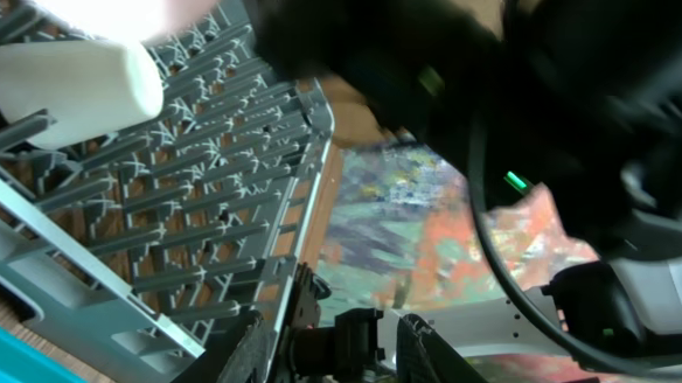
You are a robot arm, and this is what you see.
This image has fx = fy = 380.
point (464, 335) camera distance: 0.41 m
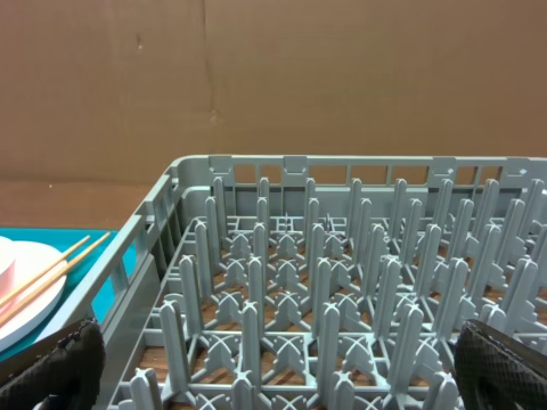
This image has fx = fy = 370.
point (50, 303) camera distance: 0.34 m
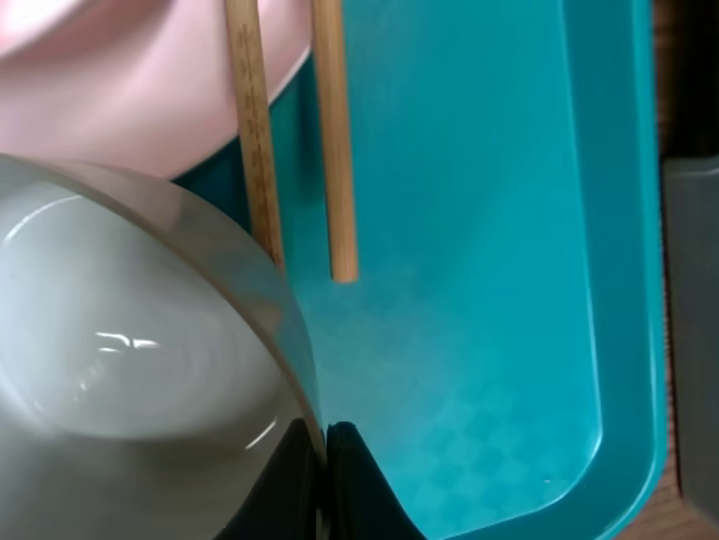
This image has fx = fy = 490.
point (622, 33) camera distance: 0.14 m
